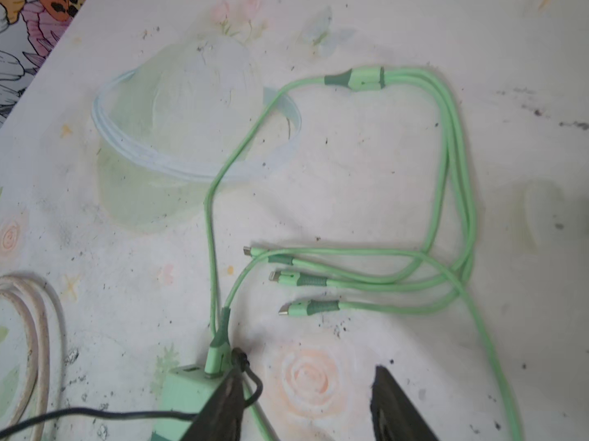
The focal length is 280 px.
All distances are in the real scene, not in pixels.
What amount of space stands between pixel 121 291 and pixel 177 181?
99mm

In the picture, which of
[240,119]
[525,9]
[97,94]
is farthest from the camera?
[97,94]

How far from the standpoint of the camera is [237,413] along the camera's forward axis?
0.080 m

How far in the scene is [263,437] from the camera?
0.164m

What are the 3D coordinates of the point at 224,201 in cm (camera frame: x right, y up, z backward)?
(-5.5, 1.3, -22.1)

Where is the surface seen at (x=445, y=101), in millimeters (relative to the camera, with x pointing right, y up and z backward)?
(92, 68, -165)

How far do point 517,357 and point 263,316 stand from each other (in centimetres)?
14.0

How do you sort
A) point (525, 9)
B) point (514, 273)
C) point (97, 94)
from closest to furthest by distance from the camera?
point (514, 273)
point (525, 9)
point (97, 94)

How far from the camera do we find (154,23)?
32.6cm

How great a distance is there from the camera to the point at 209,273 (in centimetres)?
21.0

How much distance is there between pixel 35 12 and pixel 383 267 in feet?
1.955

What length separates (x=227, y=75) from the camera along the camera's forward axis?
0.840ft

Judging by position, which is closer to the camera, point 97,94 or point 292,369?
point 292,369

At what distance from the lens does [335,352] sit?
16.0 centimetres

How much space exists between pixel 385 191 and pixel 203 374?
156 mm

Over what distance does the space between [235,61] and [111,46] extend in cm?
20.4

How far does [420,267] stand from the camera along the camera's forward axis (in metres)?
0.152

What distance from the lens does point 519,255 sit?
136 millimetres

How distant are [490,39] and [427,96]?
0.049 meters

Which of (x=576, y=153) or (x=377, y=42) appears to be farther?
(x=377, y=42)

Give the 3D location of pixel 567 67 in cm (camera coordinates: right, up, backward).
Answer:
(15.3, 8.0, -14.9)

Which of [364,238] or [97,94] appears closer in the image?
[364,238]

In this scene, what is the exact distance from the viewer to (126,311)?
234 mm
